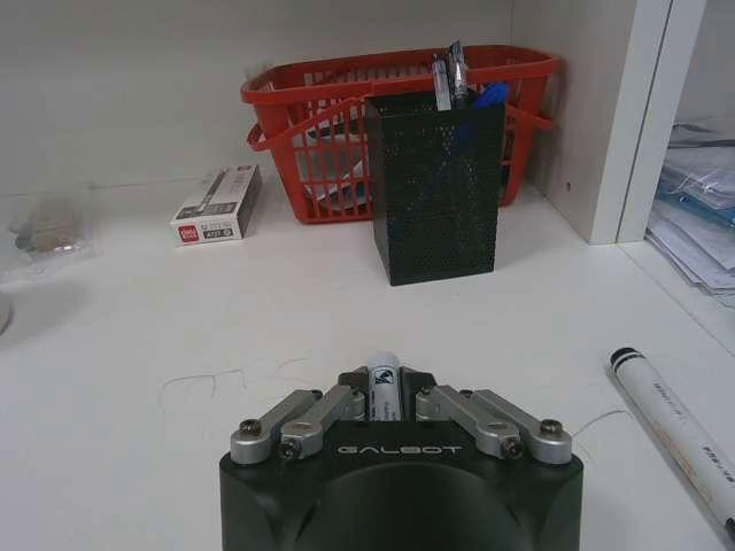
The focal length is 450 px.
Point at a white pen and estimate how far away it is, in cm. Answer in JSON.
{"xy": [703, 462], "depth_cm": 16.6}
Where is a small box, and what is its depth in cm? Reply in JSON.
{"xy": [215, 212], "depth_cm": 38.6}
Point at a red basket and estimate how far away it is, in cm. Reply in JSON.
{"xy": [310, 108], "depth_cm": 32.8}
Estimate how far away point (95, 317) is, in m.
0.307
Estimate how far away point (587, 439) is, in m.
0.189
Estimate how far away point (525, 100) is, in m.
0.338
